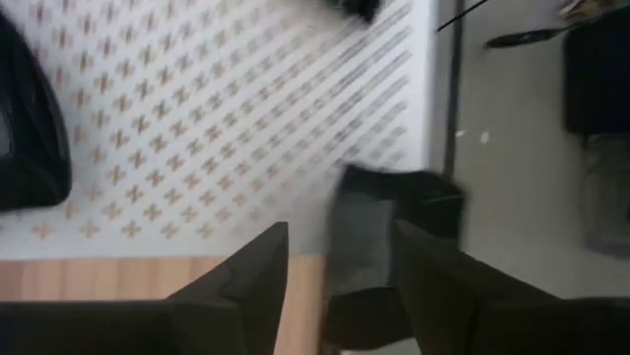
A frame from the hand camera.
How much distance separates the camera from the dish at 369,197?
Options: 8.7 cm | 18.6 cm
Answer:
18.6 cm
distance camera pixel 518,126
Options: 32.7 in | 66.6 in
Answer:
66.6 in
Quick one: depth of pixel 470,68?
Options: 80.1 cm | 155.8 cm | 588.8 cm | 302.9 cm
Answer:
155.8 cm
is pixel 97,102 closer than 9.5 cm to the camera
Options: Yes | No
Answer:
No
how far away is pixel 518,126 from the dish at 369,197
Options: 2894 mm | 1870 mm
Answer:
1870 mm
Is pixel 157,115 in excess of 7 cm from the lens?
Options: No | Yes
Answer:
Yes
